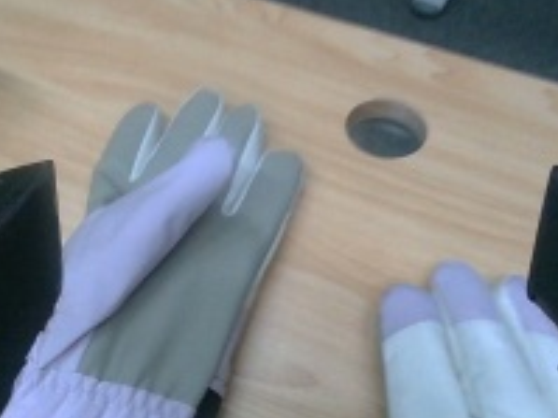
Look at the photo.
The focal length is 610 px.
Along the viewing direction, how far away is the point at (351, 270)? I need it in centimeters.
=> The camera sees the point at (351, 270) at a depth of 32.4 cm.
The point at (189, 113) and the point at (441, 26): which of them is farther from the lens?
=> Between the point at (189, 113) and the point at (441, 26), the one lying at greater depth is the point at (441, 26).
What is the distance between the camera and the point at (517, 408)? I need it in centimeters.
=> Seen from the camera, the point at (517, 408) lies at a depth of 24.6 cm.
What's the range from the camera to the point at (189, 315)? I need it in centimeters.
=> The point at (189, 315) has a depth from the camera of 27.9 cm.
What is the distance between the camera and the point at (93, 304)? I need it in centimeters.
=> The point at (93, 304) is at a depth of 26.8 cm.
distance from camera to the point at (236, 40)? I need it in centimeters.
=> The point at (236, 40) lies at roughly 43.0 cm from the camera.
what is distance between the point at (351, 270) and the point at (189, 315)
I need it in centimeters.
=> The Euclidean distance from the point at (351, 270) to the point at (189, 315) measures 9.2 cm.
